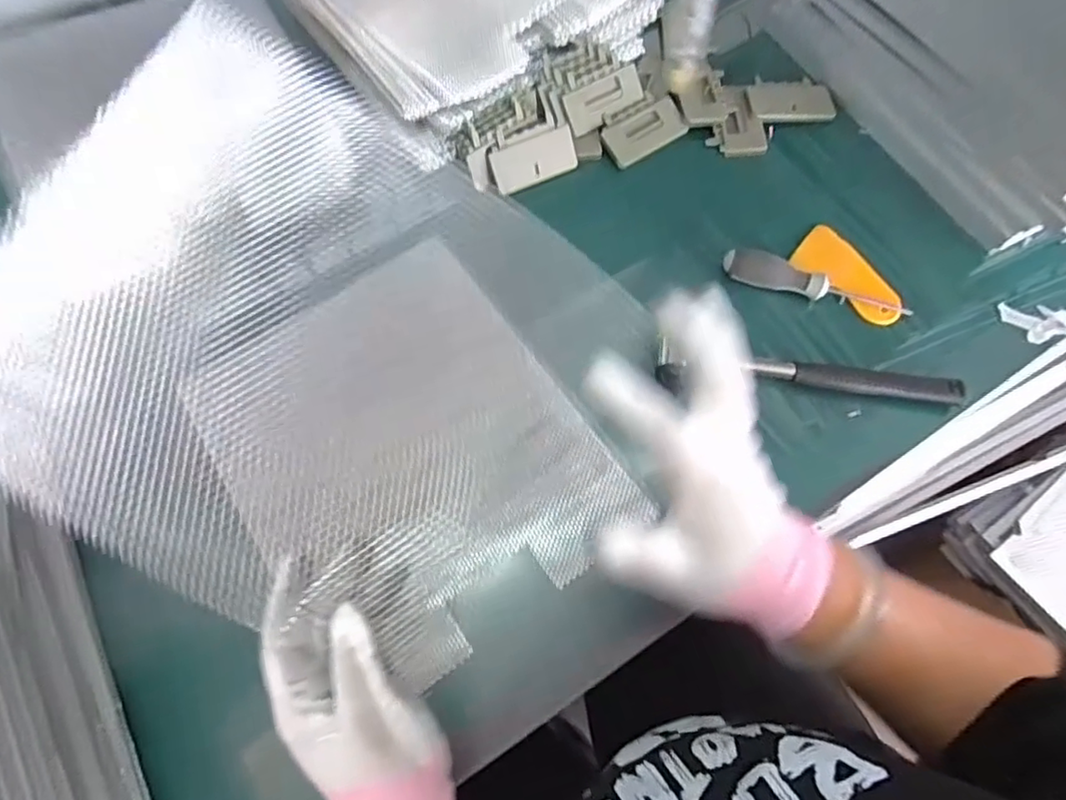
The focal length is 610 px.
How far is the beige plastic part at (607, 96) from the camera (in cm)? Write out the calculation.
Endpoints: (566, 118), (641, 83)
Actual size ~ 8.3 cm
Apparent size = sqrt((641 - 566)**2 + (118 - 83)**2) = 83 px
Distance = focal length * actual size / apparent size = 610 * 8.3 / 83 = 61.0 cm
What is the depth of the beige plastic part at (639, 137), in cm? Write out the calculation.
Endpoints: (605, 150), (677, 108)
Actual size ~ 8.4 cm
Apparent size = sqrt((677 - 605)**2 + (150 - 108)**2) = 83 px
Distance = focal length * actual size / apparent size = 610 * 8.4 / 83 = 61.7 cm
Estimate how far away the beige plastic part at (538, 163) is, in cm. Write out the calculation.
Endpoints: (492, 174), (574, 144)
Actual size ~ 8.6 cm
Apparent size = sqrt((574 - 492)**2 + (174 - 144)**2) = 87 px
Distance = focal length * actual size / apparent size = 610 * 8.6 / 87 = 60.3 cm
